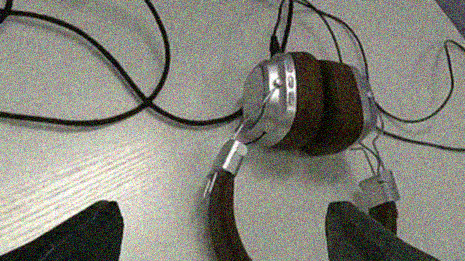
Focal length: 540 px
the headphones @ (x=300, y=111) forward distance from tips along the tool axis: 19.3 cm
